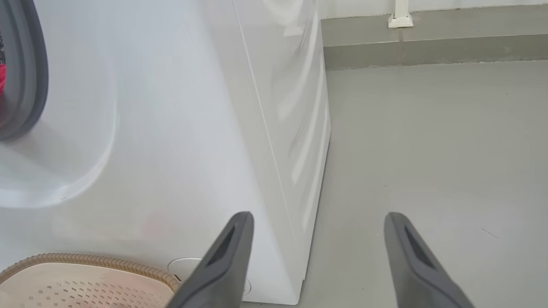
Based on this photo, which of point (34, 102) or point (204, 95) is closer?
point (204, 95)

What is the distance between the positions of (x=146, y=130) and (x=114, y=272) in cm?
23.9

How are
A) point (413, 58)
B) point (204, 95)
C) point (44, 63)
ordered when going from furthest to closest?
point (413, 58)
point (44, 63)
point (204, 95)

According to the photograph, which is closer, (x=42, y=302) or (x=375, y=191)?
(x=42, y=302)

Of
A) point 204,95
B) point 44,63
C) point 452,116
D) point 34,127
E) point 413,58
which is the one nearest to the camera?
point 204,95

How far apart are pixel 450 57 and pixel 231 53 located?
0.797 m

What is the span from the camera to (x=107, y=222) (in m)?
0.370

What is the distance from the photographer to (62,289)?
0.457 metres

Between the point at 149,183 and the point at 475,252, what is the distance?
43.7cm

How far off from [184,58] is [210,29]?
0.025m

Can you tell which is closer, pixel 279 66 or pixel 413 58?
pixel 279 66

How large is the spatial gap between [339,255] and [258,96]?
31.2cm

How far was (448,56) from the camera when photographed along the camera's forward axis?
831mm

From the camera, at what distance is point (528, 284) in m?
0.386

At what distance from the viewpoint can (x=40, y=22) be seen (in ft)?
0.794

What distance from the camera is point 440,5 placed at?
95.0 cm

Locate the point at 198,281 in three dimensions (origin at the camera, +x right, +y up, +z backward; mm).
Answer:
(-16, -27, -71)

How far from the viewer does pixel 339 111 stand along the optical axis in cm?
76.4

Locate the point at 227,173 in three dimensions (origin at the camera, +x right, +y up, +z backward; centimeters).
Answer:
(-3.8, -1.7, -27.6)

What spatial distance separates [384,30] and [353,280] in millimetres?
726

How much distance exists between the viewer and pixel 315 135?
20.63 inches

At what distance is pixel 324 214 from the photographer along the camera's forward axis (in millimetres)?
549

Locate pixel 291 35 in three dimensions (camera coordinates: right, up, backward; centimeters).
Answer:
(2.0, 13.3, -37.4)
